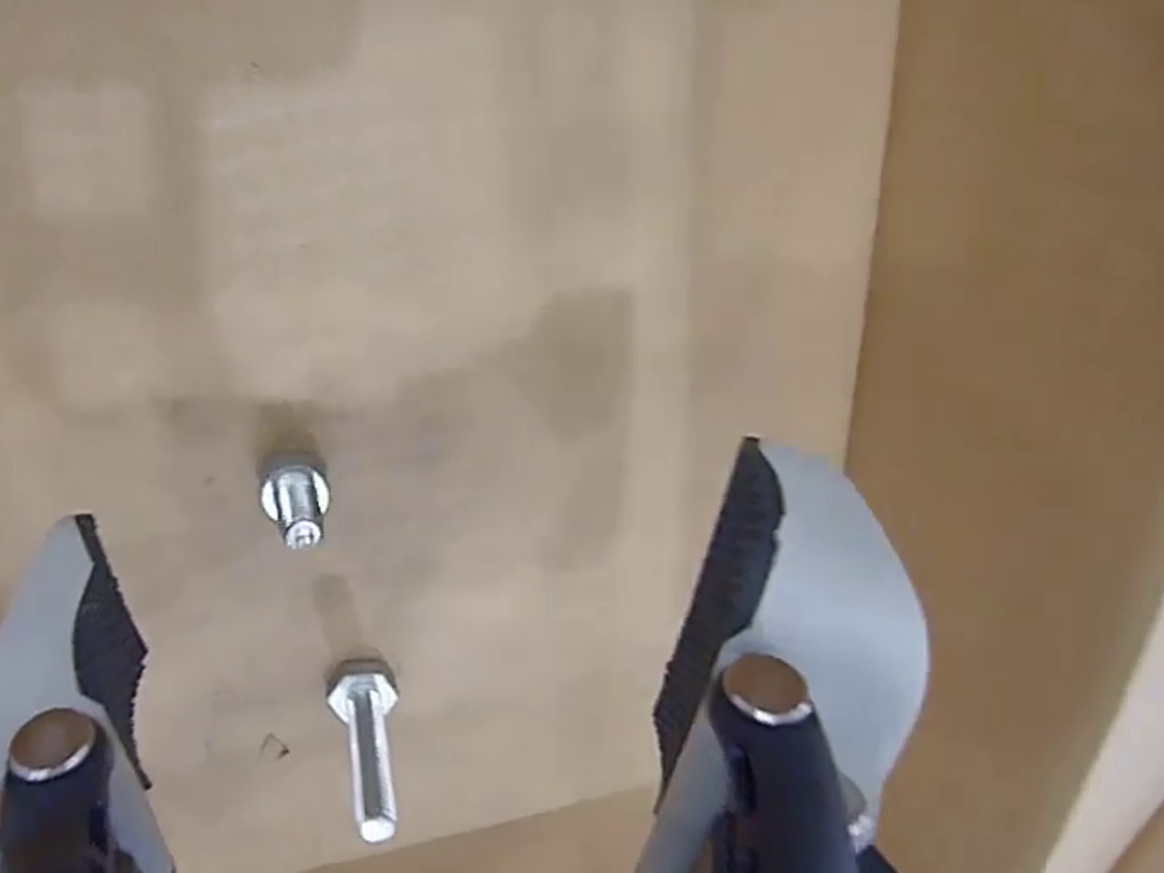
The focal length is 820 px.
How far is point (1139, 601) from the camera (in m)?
0.120
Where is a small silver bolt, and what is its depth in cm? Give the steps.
Position in the image: (292, 495)
Endpoints: (294, 456), (294, 549)
Size in pixels = 549 − 456 = 93 px
Physical size ≈ 1.7 cm
Distance from the camera = focal length × physical size ÷ size in pixels = 820 × 1.7 ÷ 93 = 15.0 cm
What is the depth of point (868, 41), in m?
0.131
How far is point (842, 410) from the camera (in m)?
0.166
